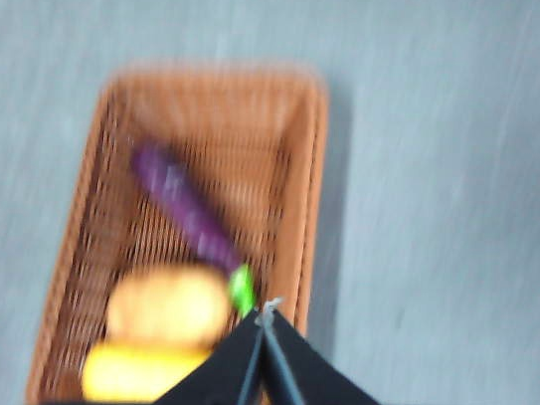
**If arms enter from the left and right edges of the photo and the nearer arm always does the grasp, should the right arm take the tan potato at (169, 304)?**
no

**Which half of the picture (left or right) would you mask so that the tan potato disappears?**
left

